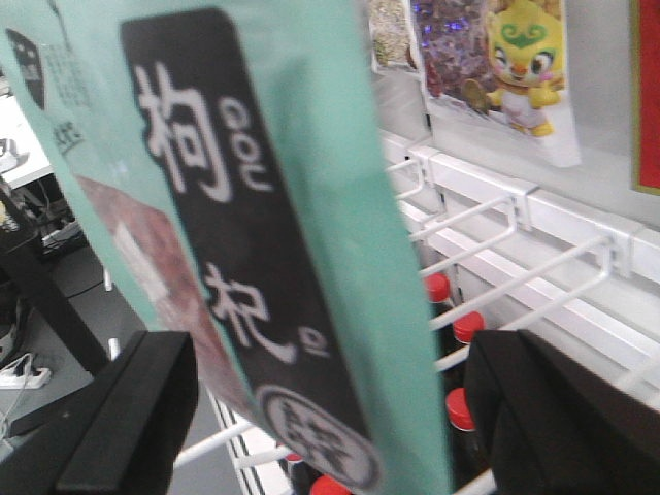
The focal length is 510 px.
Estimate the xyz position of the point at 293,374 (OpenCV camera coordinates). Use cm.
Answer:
(-0.7, 3.0, 10.5)

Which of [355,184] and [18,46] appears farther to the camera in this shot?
[18,46]

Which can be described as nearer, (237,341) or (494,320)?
(237,341)

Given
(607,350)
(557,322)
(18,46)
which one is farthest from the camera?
(557,322)

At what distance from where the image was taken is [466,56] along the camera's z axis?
29.0 cm

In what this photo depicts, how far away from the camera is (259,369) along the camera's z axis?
118 millimetres

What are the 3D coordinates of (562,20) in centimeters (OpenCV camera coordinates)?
(10.2, -9.3, 22.5)

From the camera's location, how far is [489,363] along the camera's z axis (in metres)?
0.10

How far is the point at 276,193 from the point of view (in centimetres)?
7.9

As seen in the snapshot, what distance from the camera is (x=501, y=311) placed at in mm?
571

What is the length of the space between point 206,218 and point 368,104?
4.3cm

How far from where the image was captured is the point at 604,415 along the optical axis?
0.08 metres

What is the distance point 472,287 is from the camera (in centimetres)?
60.8

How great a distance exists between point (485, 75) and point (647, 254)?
164 millimetres

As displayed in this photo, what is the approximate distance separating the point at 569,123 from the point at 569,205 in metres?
0.15

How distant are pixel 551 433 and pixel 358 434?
0.04 m

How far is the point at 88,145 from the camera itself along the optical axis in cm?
13.0

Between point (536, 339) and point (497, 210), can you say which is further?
point (497, 210)

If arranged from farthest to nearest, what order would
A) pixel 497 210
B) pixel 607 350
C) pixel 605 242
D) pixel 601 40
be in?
pixel 497 210 > pixel 607 350 > pixel 605 242 > pixel 601 40

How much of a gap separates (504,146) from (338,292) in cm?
40.8

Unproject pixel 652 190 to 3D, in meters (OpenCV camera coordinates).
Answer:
(0.176, -0.022, 0.279)

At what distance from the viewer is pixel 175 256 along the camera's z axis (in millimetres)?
122

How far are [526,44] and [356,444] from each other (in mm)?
209
